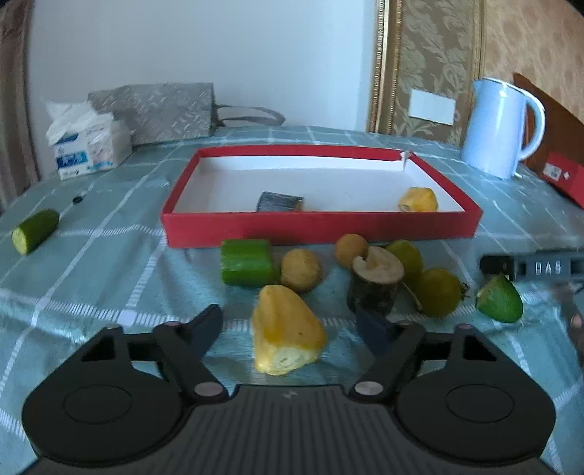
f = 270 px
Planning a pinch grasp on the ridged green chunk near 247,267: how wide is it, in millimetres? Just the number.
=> 34
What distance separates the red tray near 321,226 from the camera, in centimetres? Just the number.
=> 22.0
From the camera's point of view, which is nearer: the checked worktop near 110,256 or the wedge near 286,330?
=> wedge
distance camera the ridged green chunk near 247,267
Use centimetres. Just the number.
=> 16.9
